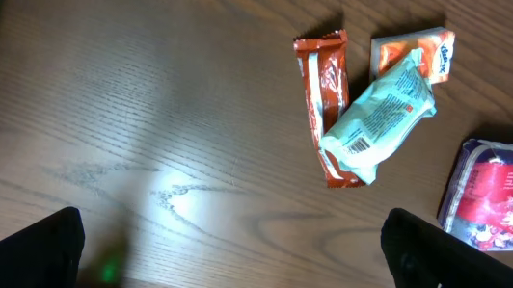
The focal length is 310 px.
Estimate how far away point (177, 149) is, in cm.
34.3
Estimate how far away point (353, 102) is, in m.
0.338
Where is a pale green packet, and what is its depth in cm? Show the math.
Location: (363, 139)
Edges: (363, 92), (408, 133)
Apparent size = √((408 − 363)² + (133 − 92)²) = 61 px
True size ≈ 5.6 cm
Distance = focal length × true size / apparent size = 310 × 5.6 / 61 = 28.5 cm
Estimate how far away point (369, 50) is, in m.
0.322
